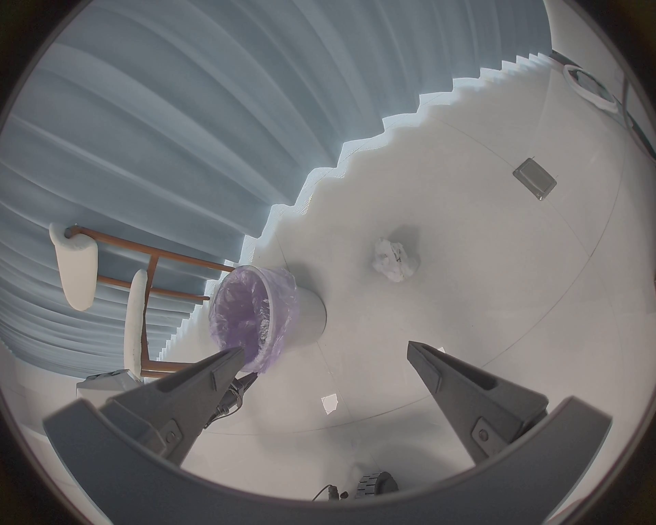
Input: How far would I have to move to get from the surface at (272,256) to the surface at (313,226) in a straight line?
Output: 0.220 m
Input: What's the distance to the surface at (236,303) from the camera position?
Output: 0.408 m
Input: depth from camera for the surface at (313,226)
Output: 0.641 m
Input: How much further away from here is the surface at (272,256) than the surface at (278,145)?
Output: 0.179 m
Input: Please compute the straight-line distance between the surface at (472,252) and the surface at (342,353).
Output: 0.436 m
